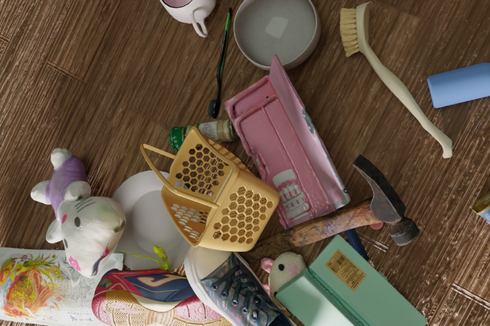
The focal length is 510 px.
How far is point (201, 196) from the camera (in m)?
0.66
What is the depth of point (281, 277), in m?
0.75
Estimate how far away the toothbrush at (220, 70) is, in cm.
84.5
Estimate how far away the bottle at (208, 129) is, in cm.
82.8
